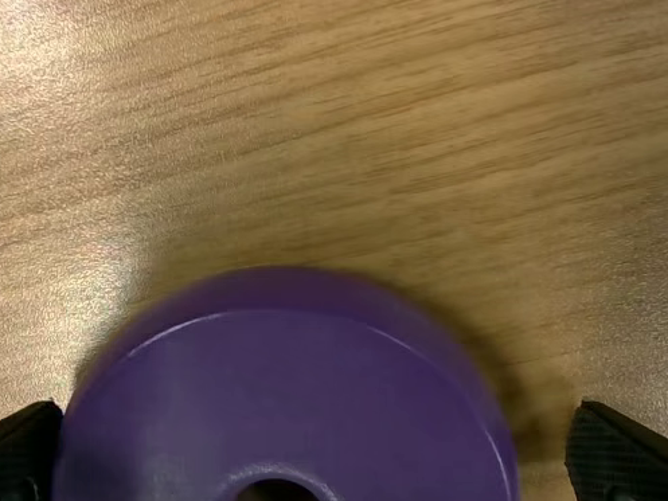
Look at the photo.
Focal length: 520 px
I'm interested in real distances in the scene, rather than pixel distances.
Judging from the image, how far is point column 183, row 422 from point column 247, row 112?
About 5.1 centimetres apart.
Length of the straight line joining point column 581, row 118 and point column 90, row 308?
Looks like 9.3 centimetres.
Find the distance between point column 183, row 422 and the camera.
About 7.8 centimetres from the camera.
How far is point column 534, row 402 from point column 117, row 157?
Roughly 8.8 centimetres.
How much distance separates the camera from point column 90, row 308?
Estimated at 9.6 centimetres.
Tell me how far into the scene point column 247, row 112 sits, measured from the camera.
It's 8.8 centimetres away.
What's the distance to point column 581, row 118 from the camera position?
About 8.7 centimetres.
Give me the depth of point column 534, row 402.
About 9.8 centimetres.
